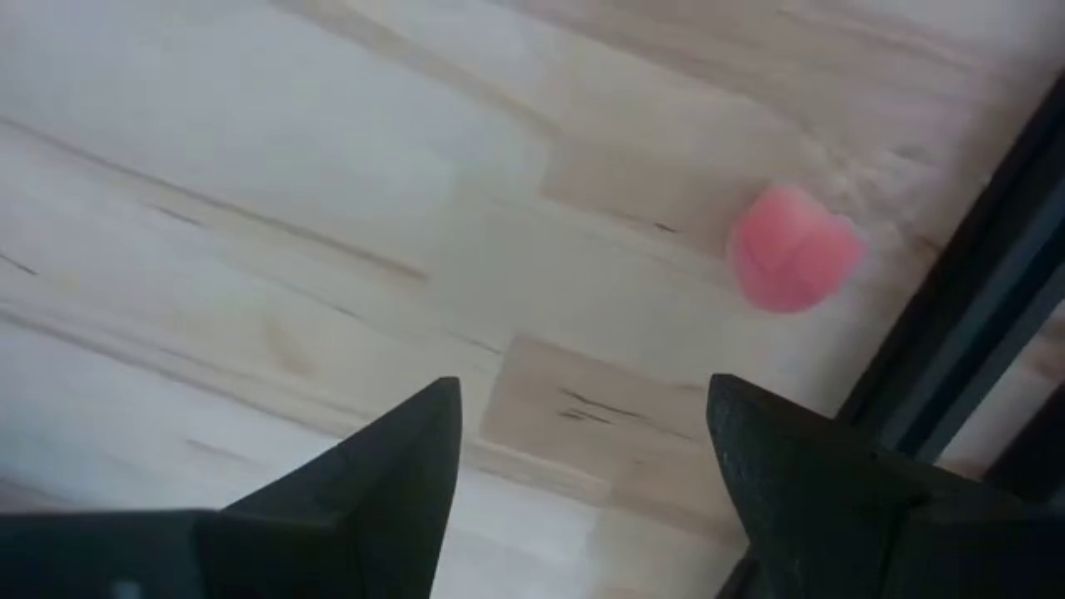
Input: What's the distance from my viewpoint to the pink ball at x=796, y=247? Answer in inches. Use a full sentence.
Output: The pink ball at x=796, y=247 appears at a camera distance of 5.8 in.
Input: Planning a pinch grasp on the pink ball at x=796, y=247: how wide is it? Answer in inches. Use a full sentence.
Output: Edge to edge, the pink ball at x=796, y=247 spans 1.3 in.
